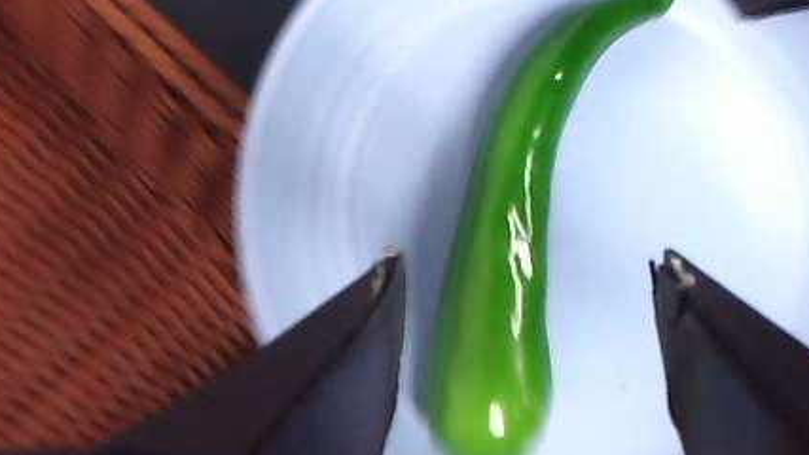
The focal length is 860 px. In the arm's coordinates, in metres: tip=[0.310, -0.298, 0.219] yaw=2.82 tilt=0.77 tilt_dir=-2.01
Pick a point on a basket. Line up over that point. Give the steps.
Basket: pixel (78, 300)
Where the gripper would land: (473, 396)
Error right in the picture ~ -0.138 m
Error up in the picture ~ 0.030 m
Picture right, in the arm's axes = (cos(yaw), sin(yaw)) = (cos(2.82), sin(2.82)) = (-0.949, 0.316)
Picture up, in the arm's axes = (-sin(yaw), cos(yaw)) = (-0.316, -0.949)
Move = error right * picture right + error up * picture up = -0.138 * (-0.949, 0.316) + 0.030 * (-0.316, -0.949) = (0.121, -0.072) m
New position = tip + move = (0.310, -0.298) + (0.121, -0.072) = (0.431, -0.370) m
Distance to move = sqrt(0.121**2 + (-0.072)**2) = 0.141 m
Lined up to begin with (within 0.02 m)? 0.141 >= 0.02, so no
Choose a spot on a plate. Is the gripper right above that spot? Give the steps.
Plate: pixel (736, 143)
Where the gripper would land: (473, 396)
Error right in the picture ~ 0.105 m
Error up in the picture ~ 0.097 m
Picture right, in the arm's axes = (cos(yaw), sin(yaw)) = (cos(2.82), sin(2.82)) = (-0.949, 0.316)
Picture up, in the arm's axes = (-sin(yaw), cos(yaw)) = (-0.316, -0.949)
Move = error right * picture right + error up * picture up = 0.105 * (-0.949, 0.316) + 0.097 * (-0.316, -0.949) = (-0.130, -0.059) m
New position = tip + move = (0.310, -0.298) + (-0.130, -0.059) = (0.180, -0.357) m
Distance to move = sqrt((-0.130)**2 + (-0.059)**2) = 0.143 m
Lined up (within 0.02 m)? 0.143 >= 0.02, so no
